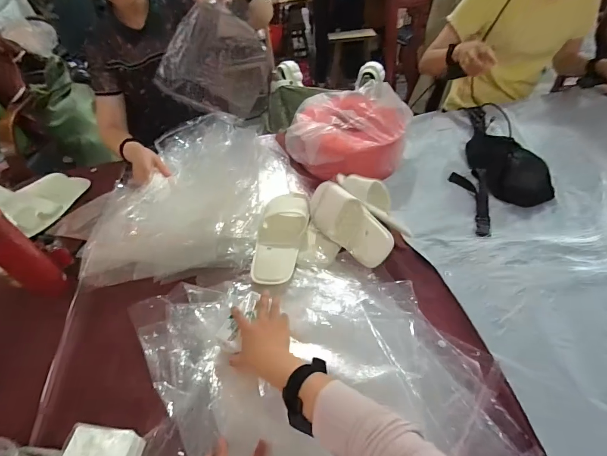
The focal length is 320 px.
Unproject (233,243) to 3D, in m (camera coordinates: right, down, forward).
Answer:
(-0.156, 0.036, 0.705)

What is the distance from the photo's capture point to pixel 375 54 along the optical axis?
2146mm

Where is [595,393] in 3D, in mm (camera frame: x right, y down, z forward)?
(428, 244, 488)

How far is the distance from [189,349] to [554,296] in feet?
2.135

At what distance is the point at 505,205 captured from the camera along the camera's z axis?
2.504 ft

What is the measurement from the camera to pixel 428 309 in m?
0.623

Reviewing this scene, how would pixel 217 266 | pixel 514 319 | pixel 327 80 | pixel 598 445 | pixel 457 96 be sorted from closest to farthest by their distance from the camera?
pixel 598 445 → pixel 514 319 → pixel 217 266 → pixel 457 96 → pixel 327 80

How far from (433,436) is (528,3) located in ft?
3.733

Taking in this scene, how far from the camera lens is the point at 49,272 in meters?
0.625

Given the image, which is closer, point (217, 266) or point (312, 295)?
point (312, 295)

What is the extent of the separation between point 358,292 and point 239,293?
0.228m

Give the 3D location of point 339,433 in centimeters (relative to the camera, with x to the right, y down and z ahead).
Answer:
(3.6, 21.3, 33.3)

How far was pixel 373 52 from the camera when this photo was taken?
7.025 ft

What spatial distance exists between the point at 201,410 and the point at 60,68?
1795mm

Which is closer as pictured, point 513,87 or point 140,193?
point 140,193

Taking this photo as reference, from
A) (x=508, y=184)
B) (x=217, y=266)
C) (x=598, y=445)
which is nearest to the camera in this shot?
(x=598, y=445)

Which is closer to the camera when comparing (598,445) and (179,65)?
(598,445)

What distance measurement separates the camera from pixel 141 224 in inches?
27.80

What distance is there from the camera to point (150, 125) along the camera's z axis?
3.317ft

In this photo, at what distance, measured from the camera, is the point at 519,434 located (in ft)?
1.501

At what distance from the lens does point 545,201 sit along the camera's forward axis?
2.439ft

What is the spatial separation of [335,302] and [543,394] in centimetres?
33.9

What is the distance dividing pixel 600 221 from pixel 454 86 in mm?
701
